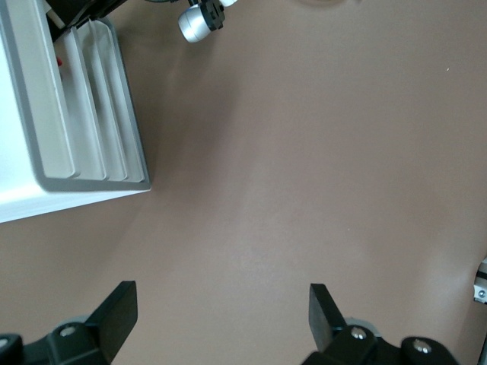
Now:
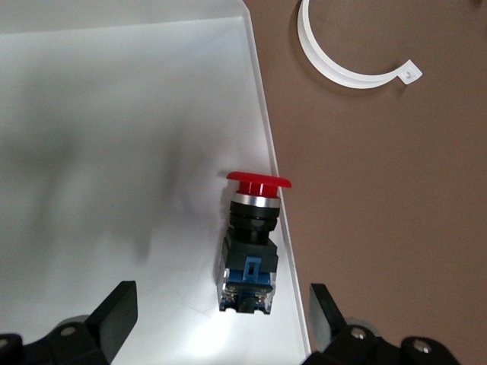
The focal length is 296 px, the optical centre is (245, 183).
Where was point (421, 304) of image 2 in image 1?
[384, 154]
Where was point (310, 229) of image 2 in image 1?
[296, 101]
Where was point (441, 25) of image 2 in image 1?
out of view
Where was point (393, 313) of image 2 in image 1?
[363, 160]
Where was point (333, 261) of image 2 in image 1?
[314, 123]
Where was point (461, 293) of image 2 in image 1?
[416, 145]
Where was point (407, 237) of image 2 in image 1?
[370, 105]
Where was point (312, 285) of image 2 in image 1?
on the gripper
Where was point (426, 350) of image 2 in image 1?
on the gripper
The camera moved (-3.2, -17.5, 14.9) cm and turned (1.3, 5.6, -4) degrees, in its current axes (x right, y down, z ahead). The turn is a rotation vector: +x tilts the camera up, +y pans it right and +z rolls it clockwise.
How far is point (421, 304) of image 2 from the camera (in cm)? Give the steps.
Same point in image 1: (384, 154)
Lens distortion: small
Corrected for the turn = (384, 154) rotated by (-1.3, -5.6, 4) degrees = (351, 170)
Parallax in y = 170 − 304 = -134 px
Pixels from centre = 170 − 183 = -13 px
Depth = (focal length × move down − pixels from centre × move ahead) ÷ parallax = (296 × (-17.5) − (-13) × 14.9) ÷ (-134) = (-5180 − (-193.7)) ÷ (-134) = -4986.3 ÷ (-134) = 37.2 cm
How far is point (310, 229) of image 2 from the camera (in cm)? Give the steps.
Same point in image 1: (296, 101)
Lens distortion: small
Corrected for the turn = (296, 101) rotated by (-1.3, -5.6, 4) degrees = (272, 112)
Parallax in y = 112 − 229 = -117 px
Pixels from centre = 112 − 183 = -71 px
Depth = (focal length × move down − pixels from centre × move ahead) ÷ parallax = (296 × (-17.5) − (-71) × 14.9) ÷ (-117) = (-5180 − (-1057.9)) ÷ (-117) = -4122.1 ÷ (-117) = 35.2 cm
